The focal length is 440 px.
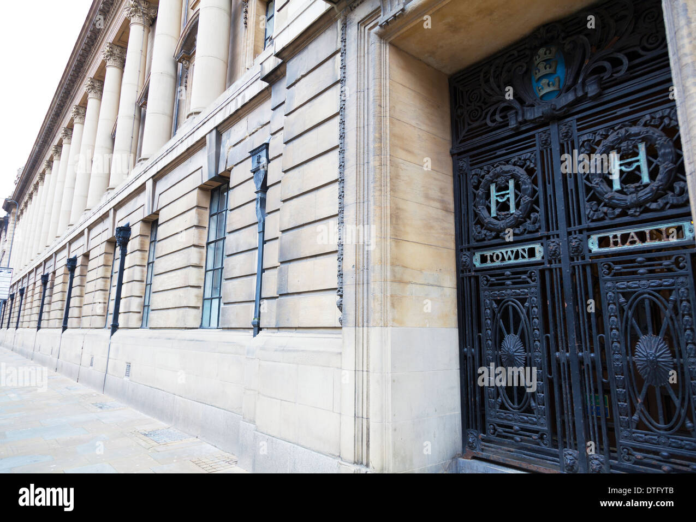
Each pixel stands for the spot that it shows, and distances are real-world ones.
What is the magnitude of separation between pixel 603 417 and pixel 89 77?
33782 millimetres

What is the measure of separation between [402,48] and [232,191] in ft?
17.9

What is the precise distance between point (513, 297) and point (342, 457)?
287cm

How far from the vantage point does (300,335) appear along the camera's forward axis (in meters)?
6.43

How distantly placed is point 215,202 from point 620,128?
9398 millimetres

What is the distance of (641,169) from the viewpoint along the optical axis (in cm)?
449

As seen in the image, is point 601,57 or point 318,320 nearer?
point 601,57

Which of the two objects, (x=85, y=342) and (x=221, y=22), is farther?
(x=85, y=342)

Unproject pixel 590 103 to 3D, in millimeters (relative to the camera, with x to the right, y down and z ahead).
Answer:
(2766, -1794, 4970)

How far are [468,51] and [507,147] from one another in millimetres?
1529

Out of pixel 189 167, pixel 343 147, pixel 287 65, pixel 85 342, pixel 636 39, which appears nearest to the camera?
pixel 636 39

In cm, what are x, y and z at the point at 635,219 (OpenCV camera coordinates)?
(291, -42, 442)

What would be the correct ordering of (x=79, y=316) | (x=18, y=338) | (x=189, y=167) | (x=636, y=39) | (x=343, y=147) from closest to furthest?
(x=636, y=39), (x=343, y=147), (x=189, y=167), (x=79, y=316), (x=18, y=338)

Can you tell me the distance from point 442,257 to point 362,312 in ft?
4.85

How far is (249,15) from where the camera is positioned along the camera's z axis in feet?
39.7

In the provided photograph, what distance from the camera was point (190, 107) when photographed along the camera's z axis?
12.7 meters

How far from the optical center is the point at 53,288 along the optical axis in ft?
94.6

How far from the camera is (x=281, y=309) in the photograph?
6902 millimetres

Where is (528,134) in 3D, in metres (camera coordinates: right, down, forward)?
(2.30, -1.62, 5.56)

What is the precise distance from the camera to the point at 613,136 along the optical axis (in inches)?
186

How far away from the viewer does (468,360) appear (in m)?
5.84

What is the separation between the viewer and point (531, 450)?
5.05m

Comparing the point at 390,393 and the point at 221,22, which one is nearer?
the point at 390,393
